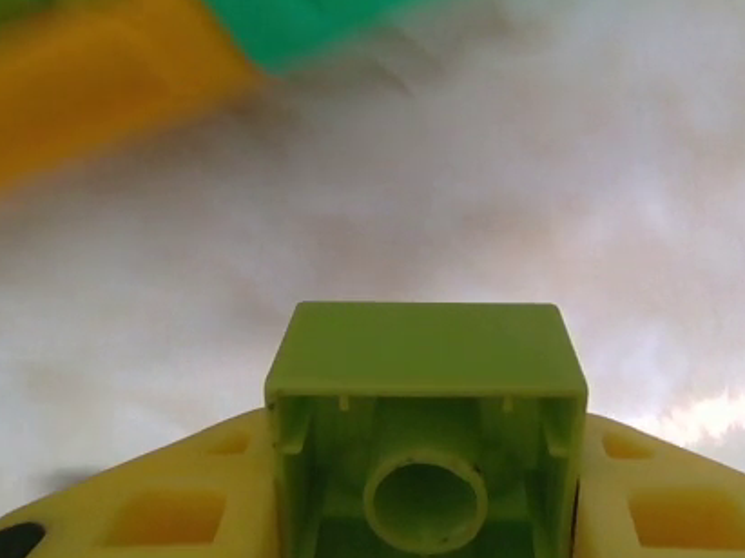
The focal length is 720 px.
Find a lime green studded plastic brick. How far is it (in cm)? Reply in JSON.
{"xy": [426, 421], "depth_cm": 7.3}
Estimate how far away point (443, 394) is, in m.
0.069
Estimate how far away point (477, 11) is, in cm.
16.6
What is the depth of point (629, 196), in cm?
16.8
